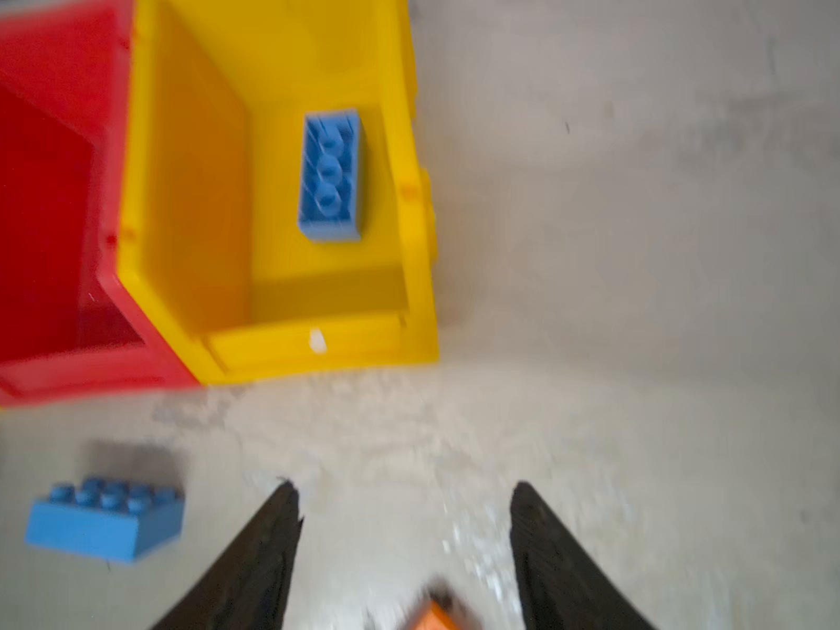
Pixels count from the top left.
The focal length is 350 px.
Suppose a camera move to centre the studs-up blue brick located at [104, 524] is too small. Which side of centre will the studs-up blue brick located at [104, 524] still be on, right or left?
left
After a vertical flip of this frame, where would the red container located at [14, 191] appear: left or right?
left
